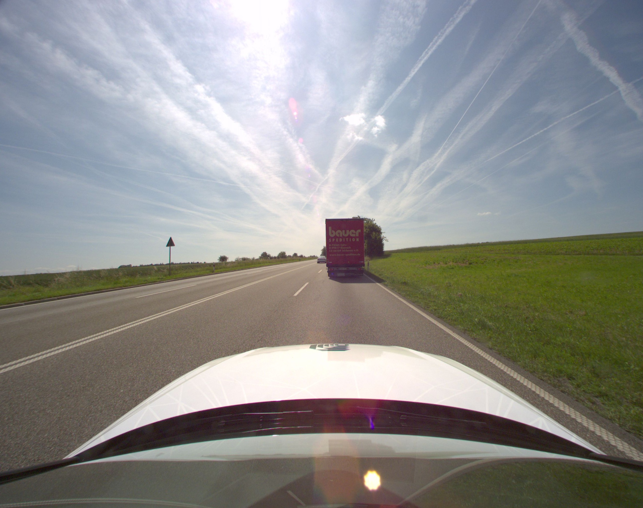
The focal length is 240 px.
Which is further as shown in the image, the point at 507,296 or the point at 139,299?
the point at 139,299

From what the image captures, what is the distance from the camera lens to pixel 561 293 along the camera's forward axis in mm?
8295

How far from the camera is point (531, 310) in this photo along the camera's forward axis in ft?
21.1

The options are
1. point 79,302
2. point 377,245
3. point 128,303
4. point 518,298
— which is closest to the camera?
point 518,298

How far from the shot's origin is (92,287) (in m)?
12.1

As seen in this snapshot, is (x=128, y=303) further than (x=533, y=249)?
No

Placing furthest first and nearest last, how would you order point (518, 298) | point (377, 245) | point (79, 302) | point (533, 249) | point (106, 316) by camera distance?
point (377, 245) > point (533, 249) > point (79, 302) > point (518, 298) > point (106, 316)

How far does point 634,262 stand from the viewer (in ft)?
51.2

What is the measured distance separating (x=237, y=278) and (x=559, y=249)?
36.4 metres

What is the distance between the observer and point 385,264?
29256 mm

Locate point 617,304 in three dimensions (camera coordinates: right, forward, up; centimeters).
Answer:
(784, 646, -138)

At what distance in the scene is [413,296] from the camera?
863cm

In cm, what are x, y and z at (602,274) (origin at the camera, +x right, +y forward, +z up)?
(1453, 1263, -114)

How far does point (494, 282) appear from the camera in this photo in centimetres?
1131

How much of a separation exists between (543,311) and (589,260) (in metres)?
18.4

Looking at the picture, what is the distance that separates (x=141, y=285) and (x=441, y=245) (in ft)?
212

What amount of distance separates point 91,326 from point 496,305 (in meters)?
10.5

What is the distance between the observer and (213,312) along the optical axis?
6.64m

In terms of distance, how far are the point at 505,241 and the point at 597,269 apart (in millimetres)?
45969

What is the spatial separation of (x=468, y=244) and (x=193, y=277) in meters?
58.7

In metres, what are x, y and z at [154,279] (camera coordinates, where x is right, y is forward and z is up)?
(-11.32, 15.92, -1.77)

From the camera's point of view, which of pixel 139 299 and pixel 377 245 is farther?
pixel 377 245

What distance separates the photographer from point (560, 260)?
19.4 meters
